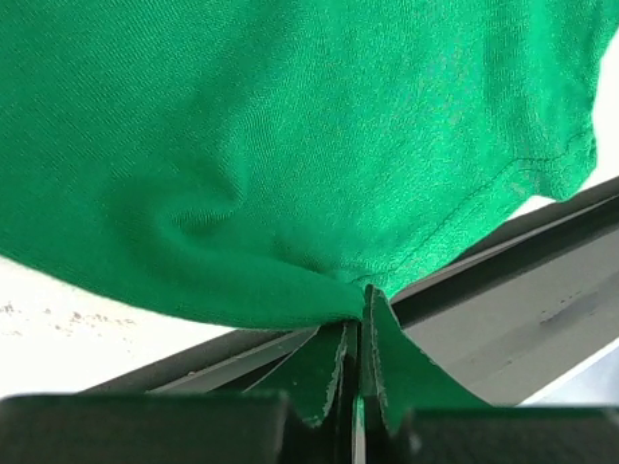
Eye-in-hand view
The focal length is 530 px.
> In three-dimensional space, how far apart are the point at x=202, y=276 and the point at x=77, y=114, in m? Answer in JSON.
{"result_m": 0.047}
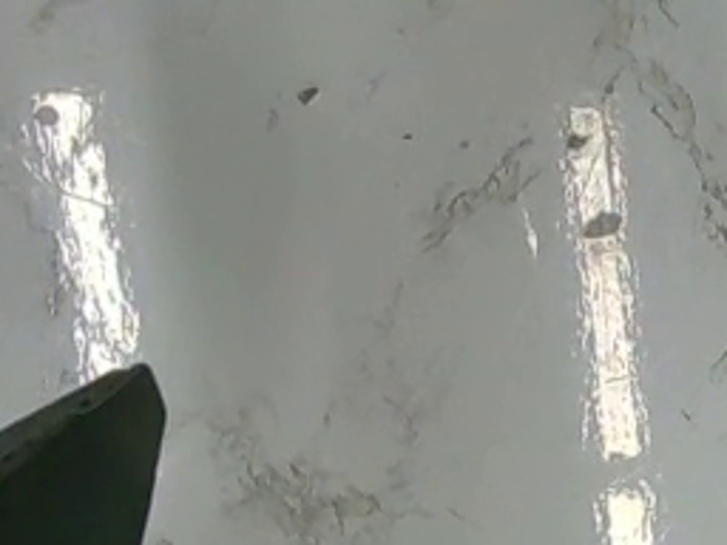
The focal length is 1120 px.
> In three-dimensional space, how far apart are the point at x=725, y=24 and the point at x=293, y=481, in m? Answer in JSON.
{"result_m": 0.170}
